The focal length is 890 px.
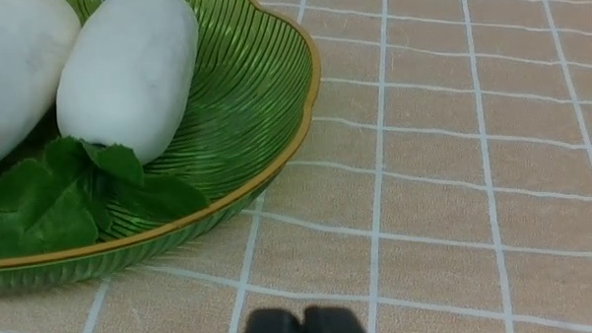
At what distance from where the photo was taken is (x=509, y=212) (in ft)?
1.238

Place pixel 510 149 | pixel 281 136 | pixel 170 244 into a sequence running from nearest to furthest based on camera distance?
pixel 170 244 < pixel 281 136 < pixel 510 149

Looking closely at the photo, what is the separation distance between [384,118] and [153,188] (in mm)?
146

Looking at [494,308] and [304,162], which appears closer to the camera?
[494,308]

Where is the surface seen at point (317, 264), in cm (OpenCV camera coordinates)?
(0.8, 3.8, 34.3)

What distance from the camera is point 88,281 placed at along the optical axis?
325mm

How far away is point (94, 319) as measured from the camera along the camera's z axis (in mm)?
312

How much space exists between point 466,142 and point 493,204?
4.6 centimetres

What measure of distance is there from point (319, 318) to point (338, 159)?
0.291 m

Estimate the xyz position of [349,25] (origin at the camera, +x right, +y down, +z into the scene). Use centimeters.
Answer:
(3.0, -8.1, 50.7)

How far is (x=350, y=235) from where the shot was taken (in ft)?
1.177

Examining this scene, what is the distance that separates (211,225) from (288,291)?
3.8 centimetres

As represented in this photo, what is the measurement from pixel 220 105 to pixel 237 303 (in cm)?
12.2

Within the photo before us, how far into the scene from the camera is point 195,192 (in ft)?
1.004

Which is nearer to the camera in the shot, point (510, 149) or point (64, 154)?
point (64, 154)

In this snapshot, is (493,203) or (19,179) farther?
(493,203)

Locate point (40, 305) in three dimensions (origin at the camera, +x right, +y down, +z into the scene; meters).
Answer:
(-0.090, 0.049, 0.315)

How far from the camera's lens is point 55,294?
319mm

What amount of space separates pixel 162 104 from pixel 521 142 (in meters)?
0.171

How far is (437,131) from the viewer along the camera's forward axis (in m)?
0.424

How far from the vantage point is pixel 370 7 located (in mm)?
529

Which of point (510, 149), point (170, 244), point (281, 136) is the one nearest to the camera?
point (170, 244)

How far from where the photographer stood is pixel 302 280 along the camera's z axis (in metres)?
0.335
